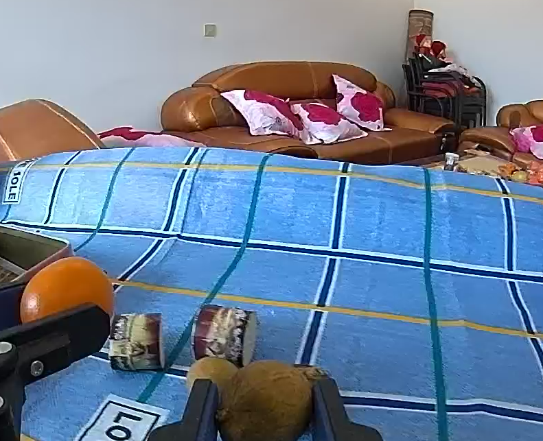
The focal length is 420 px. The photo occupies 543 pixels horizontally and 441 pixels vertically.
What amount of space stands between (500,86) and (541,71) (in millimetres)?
467

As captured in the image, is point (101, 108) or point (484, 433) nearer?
point (484, 433)

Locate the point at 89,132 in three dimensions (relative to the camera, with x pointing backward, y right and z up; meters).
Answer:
(-1.189, -0.549, 0.283)

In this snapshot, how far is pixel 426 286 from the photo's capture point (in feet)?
1.012

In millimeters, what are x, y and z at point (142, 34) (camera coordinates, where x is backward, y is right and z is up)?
(-2349, -776, 1175)

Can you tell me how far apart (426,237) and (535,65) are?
4014mm

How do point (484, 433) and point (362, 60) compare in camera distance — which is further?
point (362, 60)

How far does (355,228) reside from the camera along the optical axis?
0.360 metres

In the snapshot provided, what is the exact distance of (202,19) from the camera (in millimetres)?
2588

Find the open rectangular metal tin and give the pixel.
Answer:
(15, 239)

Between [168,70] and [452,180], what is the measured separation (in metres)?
2.515

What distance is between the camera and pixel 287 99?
9.166 feet

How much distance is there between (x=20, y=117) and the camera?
1185 millimetres

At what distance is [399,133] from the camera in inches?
115.44

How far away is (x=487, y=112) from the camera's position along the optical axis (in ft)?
12.201

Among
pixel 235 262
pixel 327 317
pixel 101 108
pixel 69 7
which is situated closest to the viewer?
pixel 327 317

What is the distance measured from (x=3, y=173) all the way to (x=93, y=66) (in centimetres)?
205.7

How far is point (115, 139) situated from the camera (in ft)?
4.817
